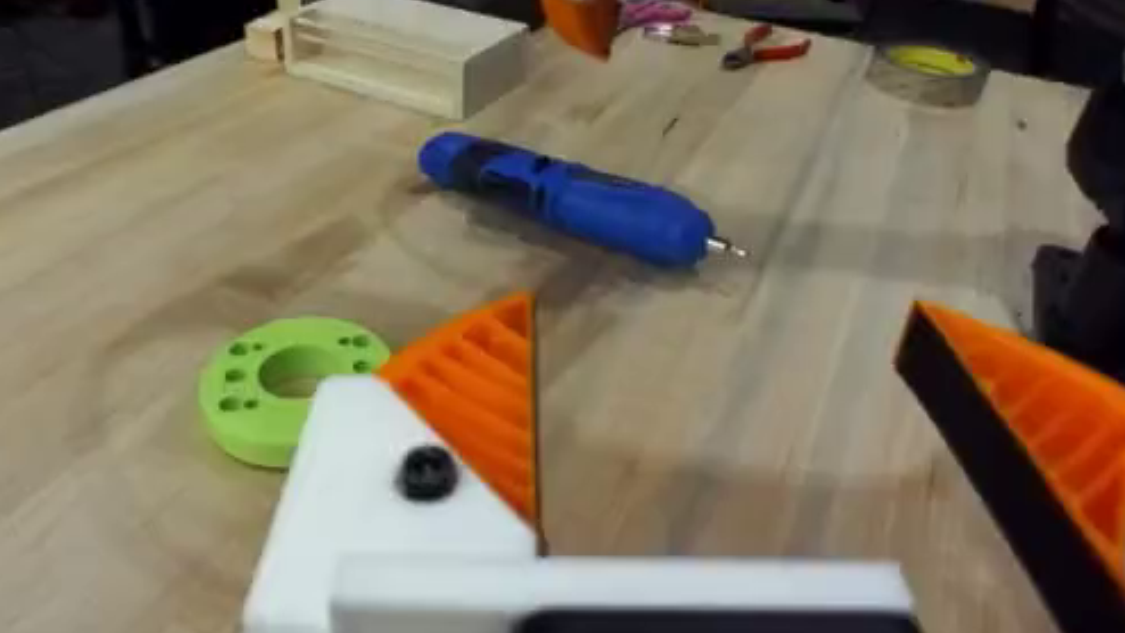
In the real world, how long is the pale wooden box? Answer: 208 mm
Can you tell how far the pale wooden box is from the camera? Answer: 699 mm
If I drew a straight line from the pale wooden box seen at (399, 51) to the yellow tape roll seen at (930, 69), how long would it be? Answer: 492 mm
